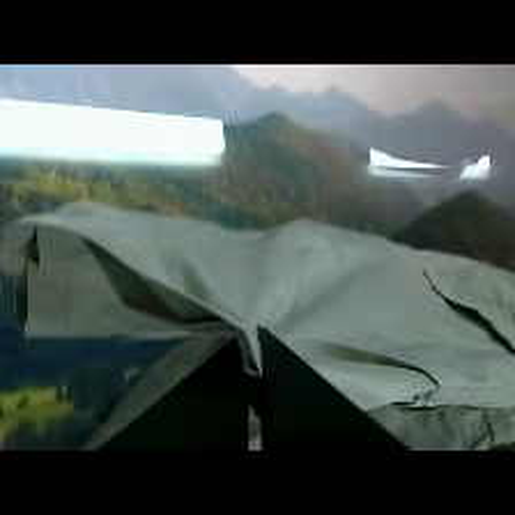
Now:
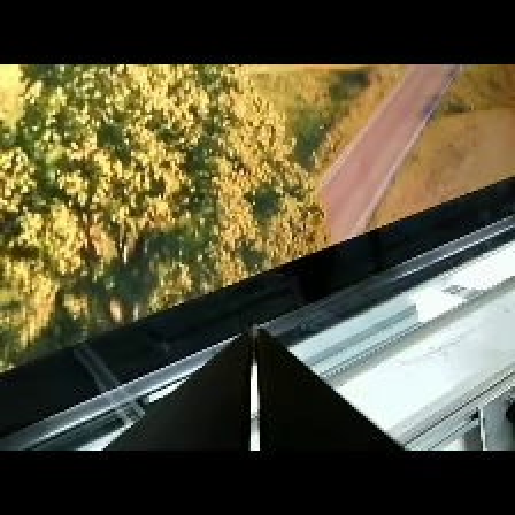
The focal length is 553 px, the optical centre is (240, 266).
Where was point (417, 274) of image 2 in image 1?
out of view
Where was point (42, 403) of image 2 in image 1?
out of view
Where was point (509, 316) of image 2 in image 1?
out of view
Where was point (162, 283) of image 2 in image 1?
out of view
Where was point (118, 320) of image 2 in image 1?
out of view
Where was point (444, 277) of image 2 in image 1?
out of view
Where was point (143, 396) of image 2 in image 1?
out of view
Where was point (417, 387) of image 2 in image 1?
out of view
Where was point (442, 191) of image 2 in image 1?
out of view
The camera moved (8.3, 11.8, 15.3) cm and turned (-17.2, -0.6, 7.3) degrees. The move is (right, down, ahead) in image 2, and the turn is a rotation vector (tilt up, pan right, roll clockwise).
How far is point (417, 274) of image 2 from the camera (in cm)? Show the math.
In image 1: out of view, so can't triangulate
Depth ≈ 46.9 cm
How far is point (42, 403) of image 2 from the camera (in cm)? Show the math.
In image 1: out of view, so can't triangulate
Depth ≈ 32.5 cm
